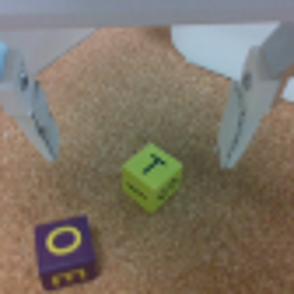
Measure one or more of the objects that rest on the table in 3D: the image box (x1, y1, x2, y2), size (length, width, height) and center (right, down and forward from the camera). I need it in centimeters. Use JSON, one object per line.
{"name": "yellow-green letter cube", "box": [122, 144, 182, 214], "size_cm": [3.6, 3.5, 3.5], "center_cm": [0.4, 2.6, 29.6]}

